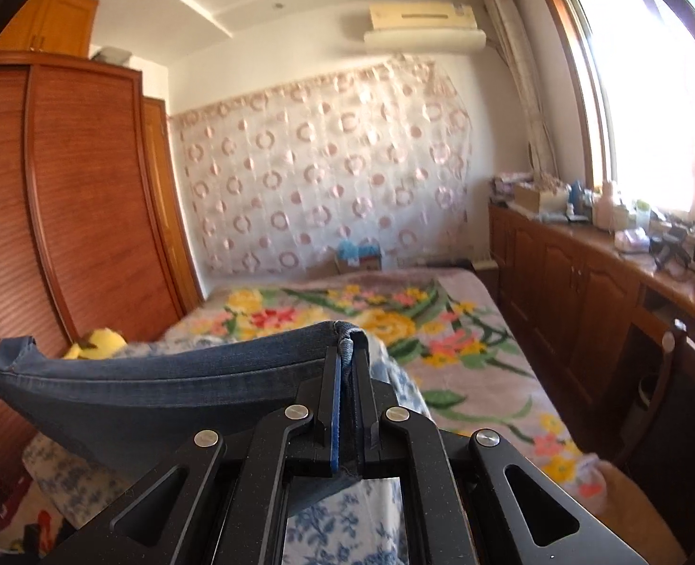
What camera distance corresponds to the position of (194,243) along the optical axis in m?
2.280

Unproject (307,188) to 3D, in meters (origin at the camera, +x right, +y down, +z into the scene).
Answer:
(-0.295, -0.686, 2.059)

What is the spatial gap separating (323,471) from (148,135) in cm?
259.9

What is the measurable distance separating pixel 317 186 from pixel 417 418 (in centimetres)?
212.3

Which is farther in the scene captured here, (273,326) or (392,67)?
(392,67)

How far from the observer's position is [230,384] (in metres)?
0.137

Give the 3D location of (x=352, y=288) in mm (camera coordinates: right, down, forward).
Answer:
(23, 29, 1429)

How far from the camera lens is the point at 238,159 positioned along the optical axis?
1.996 metres

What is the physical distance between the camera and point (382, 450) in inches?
2.69

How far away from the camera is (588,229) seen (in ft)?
3.435

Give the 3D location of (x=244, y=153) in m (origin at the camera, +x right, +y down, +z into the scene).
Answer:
(-0.784, -0.983, 1.976)

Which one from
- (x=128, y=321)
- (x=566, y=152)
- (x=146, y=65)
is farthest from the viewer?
(x=146, y=65)

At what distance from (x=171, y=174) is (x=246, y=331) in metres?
1.757

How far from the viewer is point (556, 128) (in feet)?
4.369

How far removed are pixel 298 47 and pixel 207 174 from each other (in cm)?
124.5

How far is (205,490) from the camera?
0.048m

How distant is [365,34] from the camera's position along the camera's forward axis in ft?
4.744

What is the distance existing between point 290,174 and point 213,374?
6.872 ft

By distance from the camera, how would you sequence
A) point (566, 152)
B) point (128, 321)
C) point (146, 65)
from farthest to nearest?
point (146, 65) > point (566, 152) > point (128, 321)

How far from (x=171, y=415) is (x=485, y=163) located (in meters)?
2.267

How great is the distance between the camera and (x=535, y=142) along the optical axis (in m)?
1.461

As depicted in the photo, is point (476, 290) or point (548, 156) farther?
point (548, 156)

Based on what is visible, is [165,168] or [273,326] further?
[165,168]
